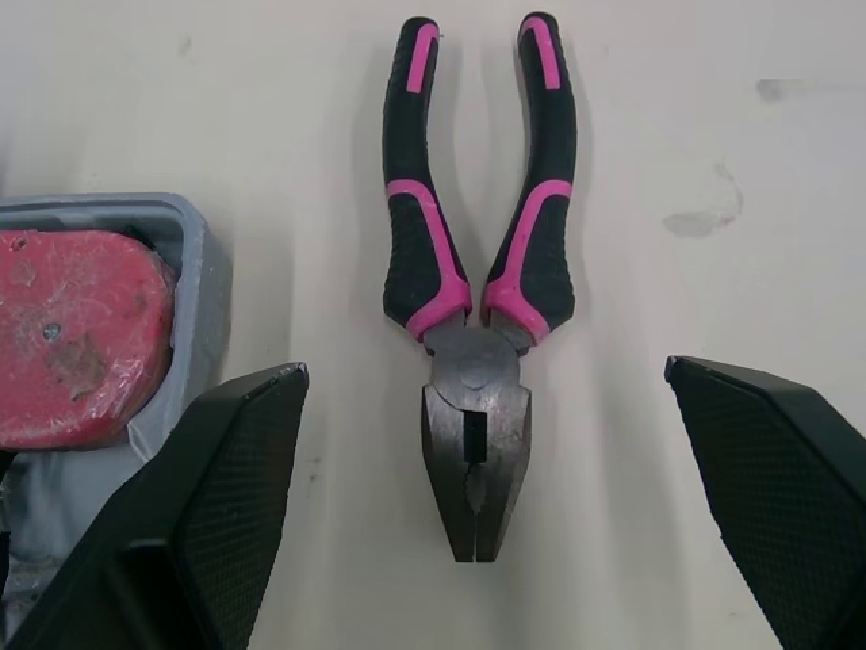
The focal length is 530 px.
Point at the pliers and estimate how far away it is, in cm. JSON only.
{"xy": [476, 406], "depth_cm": 13.0}
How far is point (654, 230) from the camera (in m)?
0.161
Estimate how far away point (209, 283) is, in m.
0.144
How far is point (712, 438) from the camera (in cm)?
8.6
